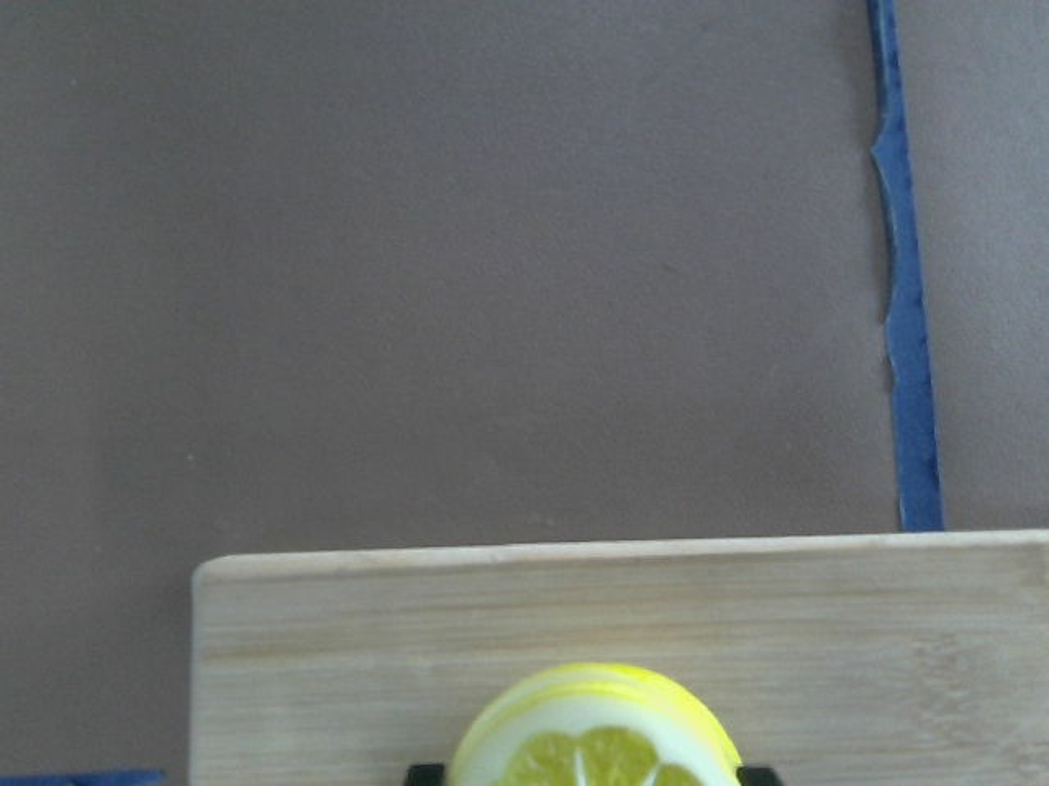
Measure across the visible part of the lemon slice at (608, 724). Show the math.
Physical size ≈ 4.6 cm
Opposite edges: (472, 724), (720, 724)
Size in the image = 720 - 472 = 248 px
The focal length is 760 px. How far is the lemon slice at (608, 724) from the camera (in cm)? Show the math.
Distance = focal length × physical size / size in the image = 760 × 4.6 / 248 = 14.1 cm
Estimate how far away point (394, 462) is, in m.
0.181
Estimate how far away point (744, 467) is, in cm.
18.1
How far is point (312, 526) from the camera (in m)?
0.179
